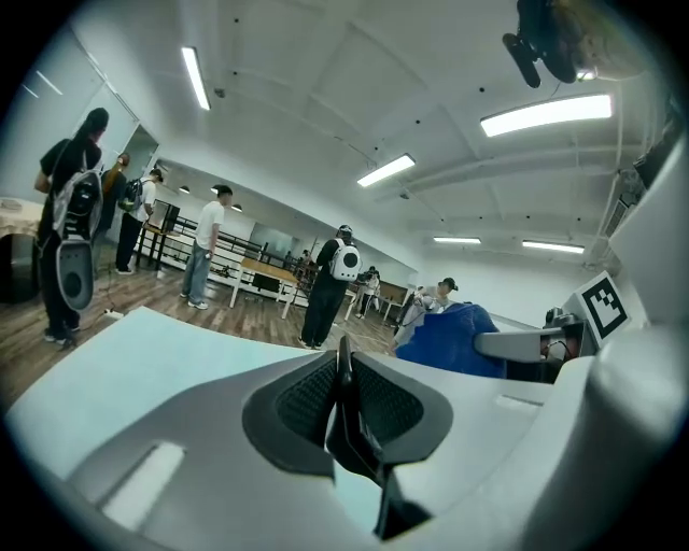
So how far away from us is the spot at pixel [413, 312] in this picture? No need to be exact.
I'd estimate 2.2 m.
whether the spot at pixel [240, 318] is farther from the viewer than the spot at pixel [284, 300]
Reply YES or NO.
NO
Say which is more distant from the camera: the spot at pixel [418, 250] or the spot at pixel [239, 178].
The spot at pixel [418, 250] is further away.
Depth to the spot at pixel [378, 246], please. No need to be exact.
Roughly 4.6 m from the viewpoint.
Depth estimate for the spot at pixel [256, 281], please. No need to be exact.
I'd say 3.7 m.
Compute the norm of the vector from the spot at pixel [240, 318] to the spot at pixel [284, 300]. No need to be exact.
1.6 m
